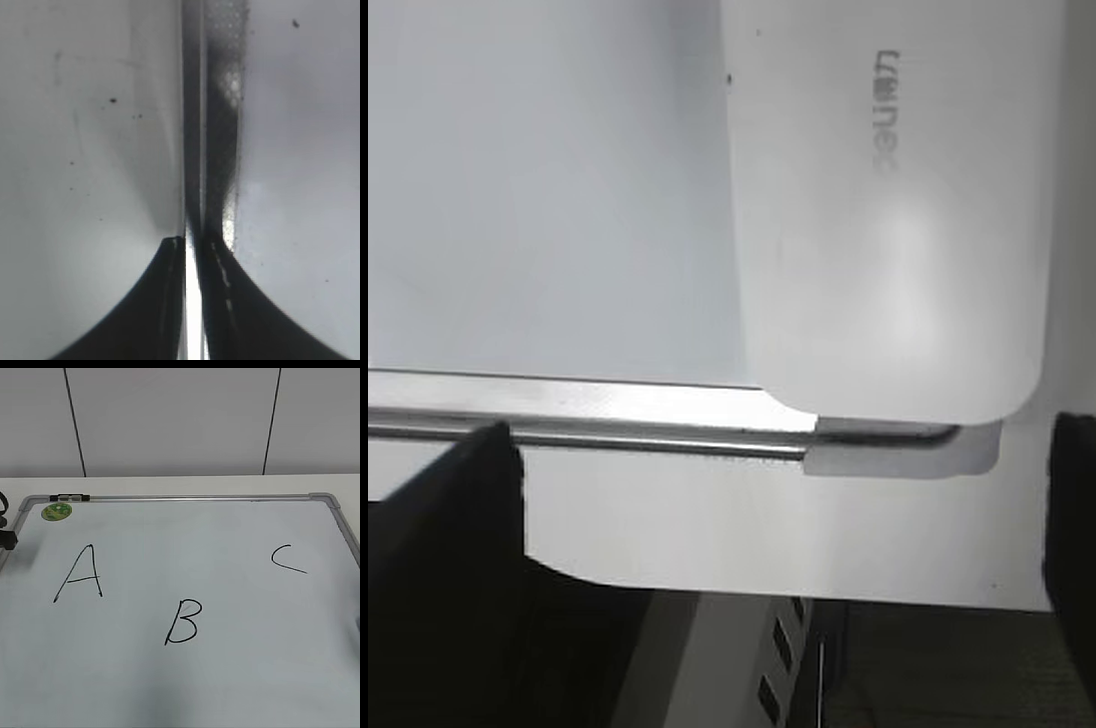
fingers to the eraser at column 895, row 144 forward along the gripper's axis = 7 cm.
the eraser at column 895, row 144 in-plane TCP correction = Right by 2 cm; up by 3 cm.
